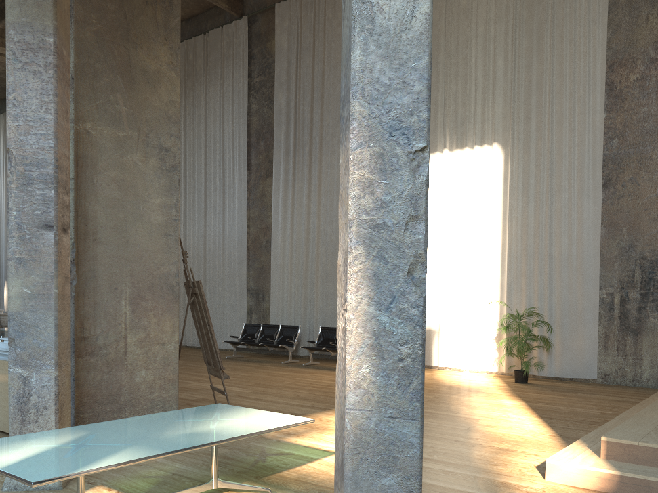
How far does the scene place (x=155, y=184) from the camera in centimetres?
574

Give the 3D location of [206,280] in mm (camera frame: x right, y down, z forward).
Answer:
(-3390, 932, 16521)

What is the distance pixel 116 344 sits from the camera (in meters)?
5.27

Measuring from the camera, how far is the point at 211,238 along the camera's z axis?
16.5 m

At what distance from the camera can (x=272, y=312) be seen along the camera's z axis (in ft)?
48.8

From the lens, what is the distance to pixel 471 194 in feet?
39.2

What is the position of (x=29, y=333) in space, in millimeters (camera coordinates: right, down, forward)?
(-2052, 595, 4049)

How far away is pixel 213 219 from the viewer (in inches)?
649

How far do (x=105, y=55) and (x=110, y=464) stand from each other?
3921 mm

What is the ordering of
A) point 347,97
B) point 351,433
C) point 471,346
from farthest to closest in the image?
point 471,346 → point 347,97 → point 351,433

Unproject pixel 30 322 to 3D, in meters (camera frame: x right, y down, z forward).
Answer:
(-2.05, 0.52, 4.06)

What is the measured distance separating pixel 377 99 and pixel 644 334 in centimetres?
924

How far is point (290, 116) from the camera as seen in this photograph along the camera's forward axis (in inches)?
595

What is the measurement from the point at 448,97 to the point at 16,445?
10.9 meters

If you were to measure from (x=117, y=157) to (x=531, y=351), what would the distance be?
7580 millimetres

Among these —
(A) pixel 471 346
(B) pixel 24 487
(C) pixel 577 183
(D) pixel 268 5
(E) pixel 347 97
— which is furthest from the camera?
(D) pixel 268 5

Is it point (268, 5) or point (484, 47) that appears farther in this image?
point (268, 5)

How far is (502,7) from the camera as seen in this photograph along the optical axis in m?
11.9

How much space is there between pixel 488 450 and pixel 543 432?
1.16m

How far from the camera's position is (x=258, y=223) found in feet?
51.4

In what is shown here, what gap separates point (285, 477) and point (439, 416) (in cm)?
304

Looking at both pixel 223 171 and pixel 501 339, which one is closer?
pixel 501 339

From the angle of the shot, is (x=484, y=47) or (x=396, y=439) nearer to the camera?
(x=396, y=439)
